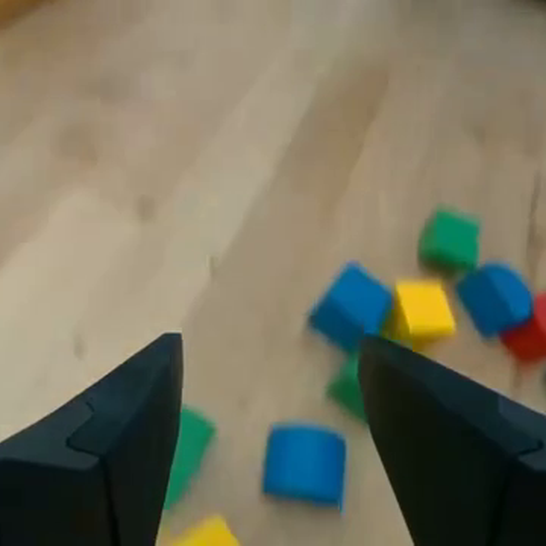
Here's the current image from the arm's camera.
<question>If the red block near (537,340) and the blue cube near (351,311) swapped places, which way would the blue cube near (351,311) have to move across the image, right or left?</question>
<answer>right</answer>
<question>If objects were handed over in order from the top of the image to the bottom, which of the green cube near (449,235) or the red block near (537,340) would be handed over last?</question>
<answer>the red block</answer>
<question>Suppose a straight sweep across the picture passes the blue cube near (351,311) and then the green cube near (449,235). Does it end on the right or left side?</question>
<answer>right</answer>
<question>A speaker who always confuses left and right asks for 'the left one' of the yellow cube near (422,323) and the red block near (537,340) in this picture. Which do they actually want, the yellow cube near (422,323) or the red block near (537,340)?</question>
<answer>the red block</answer>
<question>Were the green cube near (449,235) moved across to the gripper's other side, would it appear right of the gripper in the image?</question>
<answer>no</answer>
